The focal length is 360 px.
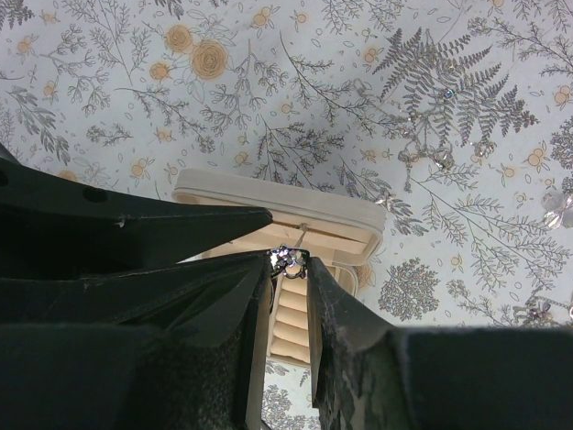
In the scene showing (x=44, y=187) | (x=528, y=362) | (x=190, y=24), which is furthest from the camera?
(x=190, y=24)

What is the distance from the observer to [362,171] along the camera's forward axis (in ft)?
1.156

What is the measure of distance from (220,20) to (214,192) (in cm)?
21.8

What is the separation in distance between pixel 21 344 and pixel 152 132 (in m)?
0.383

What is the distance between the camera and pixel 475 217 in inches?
13.31

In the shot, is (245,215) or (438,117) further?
(438,117)

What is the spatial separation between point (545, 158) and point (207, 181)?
30.6 centimetres

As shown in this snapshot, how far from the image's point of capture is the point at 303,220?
0.831 feet

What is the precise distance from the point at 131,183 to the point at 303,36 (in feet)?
0.776

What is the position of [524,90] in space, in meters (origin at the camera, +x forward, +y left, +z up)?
(0.326, -0.220, 0.115)

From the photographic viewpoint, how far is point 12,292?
0.346 feet

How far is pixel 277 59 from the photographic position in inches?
14.19

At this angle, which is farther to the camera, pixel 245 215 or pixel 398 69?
pixel 398 69

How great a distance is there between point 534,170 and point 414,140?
0.371 feet

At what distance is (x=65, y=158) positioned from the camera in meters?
0.402

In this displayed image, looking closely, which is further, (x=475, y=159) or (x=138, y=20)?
(x=138, y=20)

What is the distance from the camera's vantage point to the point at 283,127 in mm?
362

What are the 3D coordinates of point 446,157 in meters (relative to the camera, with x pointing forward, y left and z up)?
(0.339, -0.153, 0.055)

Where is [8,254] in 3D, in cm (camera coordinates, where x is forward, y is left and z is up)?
(12.7, 9.9, -1.4)

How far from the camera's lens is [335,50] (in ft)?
1.152

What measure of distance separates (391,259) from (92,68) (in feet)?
1.240

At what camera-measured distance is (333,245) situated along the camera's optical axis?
0.322m

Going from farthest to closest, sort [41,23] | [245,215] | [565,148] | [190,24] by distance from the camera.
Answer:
[41,23] > [190,24] > [565,148] > [245,215]
